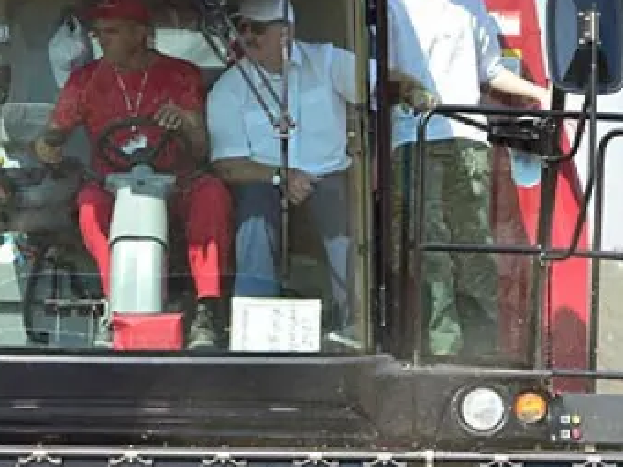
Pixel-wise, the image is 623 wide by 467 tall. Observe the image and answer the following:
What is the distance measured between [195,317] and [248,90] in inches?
26.1

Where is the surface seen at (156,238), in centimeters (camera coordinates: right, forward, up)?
(-42, 1378, -1)

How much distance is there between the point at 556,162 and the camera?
15132 millimetres

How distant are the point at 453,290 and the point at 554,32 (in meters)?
1.39

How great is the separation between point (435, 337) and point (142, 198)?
1.61 m

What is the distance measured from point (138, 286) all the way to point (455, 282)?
1.81 metres

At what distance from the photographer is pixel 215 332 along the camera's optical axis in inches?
540

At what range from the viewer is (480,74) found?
53.4 feet

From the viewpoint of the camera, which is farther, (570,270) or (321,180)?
(570,270)

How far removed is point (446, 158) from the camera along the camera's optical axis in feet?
51.3

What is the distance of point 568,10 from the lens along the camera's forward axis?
46.3ft

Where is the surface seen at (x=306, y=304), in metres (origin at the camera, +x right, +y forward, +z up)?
(-0.01, 13.87, -0.19)

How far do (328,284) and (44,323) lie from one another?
80 centimetres

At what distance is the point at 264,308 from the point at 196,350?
0.83ft

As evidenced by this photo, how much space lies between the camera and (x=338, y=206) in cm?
1410

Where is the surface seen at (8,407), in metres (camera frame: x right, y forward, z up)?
(-0.82, 13.69, -0.47)

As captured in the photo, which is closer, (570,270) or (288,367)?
(288,367)

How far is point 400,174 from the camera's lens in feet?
48.6

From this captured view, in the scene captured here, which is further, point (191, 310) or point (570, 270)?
point (570, 270)

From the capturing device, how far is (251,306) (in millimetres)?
13761

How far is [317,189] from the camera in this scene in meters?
14.1
